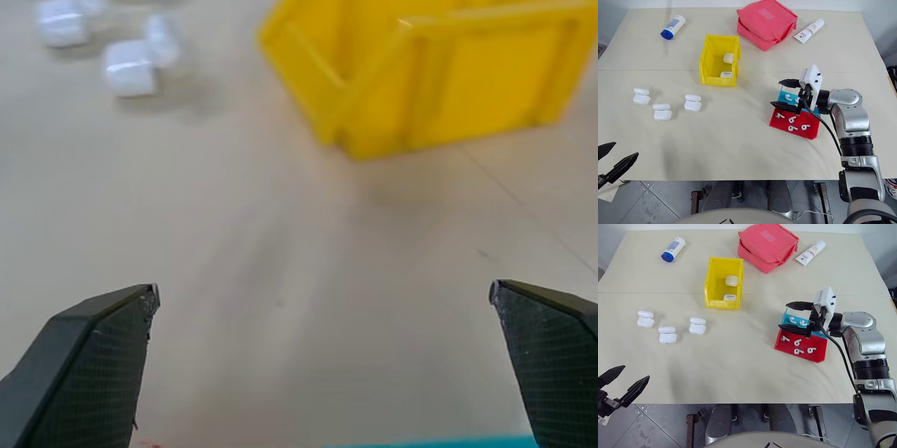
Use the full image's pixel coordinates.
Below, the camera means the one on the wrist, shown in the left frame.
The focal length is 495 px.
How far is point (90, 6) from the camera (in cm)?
39.9
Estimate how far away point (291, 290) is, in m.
0.222
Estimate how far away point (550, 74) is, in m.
0.276
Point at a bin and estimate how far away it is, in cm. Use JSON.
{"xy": [447, 55], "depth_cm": 23.9}
